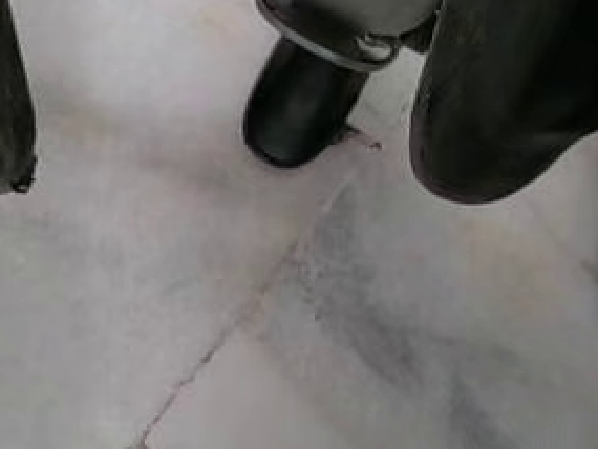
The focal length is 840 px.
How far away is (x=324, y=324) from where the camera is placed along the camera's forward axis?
597 millimetres

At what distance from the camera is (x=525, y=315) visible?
606 millimetres

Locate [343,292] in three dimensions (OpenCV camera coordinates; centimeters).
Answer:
(2.9, 4.9, 60.0)

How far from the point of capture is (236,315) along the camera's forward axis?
597mm

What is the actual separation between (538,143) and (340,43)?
447mm

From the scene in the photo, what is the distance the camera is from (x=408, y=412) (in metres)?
0.592

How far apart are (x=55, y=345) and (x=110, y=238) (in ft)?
0.290

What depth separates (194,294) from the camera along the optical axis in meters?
0.600

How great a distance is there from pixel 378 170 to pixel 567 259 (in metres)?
0.147

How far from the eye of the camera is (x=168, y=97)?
0.622 metres

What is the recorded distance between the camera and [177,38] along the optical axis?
625 mm

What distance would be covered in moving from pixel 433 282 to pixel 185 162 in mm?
199

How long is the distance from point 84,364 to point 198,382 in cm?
8.5

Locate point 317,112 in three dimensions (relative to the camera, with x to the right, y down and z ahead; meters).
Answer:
(0.011, -0.079, 0.595)

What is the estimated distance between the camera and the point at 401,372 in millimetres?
595

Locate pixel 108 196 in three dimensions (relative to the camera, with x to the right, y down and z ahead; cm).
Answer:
(-14.3, -2.1, 60.9)

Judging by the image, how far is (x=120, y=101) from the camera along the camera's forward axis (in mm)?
619

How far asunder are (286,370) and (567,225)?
225 millimetres
